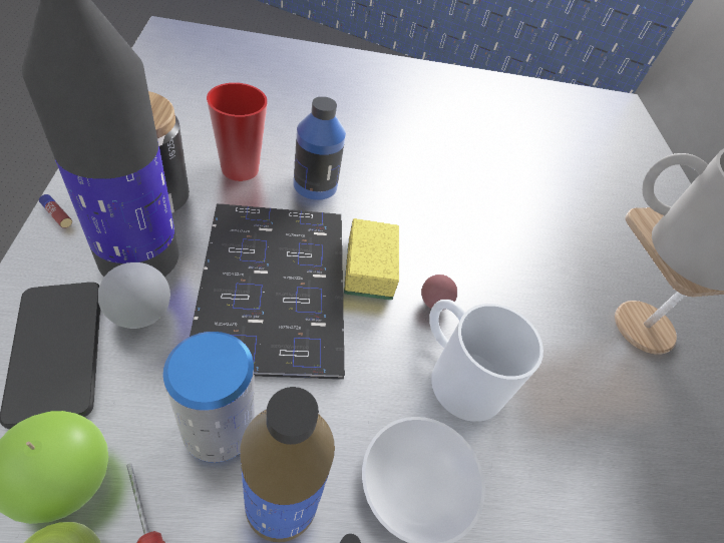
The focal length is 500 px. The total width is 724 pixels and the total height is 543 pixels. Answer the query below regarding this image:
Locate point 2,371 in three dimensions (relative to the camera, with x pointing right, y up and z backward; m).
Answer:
(-0.339, -0.094, -0.474)

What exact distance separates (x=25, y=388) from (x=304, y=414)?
32.3 cm

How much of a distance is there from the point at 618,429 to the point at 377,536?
0.29 m

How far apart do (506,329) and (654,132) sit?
0.67 metres

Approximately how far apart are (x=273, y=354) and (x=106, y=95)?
0.28 meters

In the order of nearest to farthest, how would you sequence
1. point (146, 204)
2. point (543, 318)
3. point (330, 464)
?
point (330, 464), point (146, 204), point (543, 318)

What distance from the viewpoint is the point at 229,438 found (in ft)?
1.36

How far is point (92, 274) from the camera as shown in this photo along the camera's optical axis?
0.56 m

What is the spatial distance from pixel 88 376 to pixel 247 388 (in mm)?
198

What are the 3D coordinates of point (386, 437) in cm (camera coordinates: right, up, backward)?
(2.3, -15.6, -47.2)

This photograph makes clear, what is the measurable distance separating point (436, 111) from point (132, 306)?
0.61 m

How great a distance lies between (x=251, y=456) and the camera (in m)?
0.32

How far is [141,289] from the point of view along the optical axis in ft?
1.58

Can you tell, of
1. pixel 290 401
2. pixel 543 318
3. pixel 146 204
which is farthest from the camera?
pixel 543 318

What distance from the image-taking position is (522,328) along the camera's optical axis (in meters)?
0.50

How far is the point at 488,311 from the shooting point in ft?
1.64

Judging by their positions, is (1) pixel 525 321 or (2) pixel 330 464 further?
(1) pixel 525 321

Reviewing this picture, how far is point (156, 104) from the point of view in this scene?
557mm

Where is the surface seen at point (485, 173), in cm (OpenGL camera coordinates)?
(19.3, 15.2, -78.3)

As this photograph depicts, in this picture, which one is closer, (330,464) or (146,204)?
(330,464)

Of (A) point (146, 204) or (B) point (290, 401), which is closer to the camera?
(B) point (290, 401)

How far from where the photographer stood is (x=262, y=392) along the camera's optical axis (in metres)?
0.50

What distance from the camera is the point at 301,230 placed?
0.63 metres
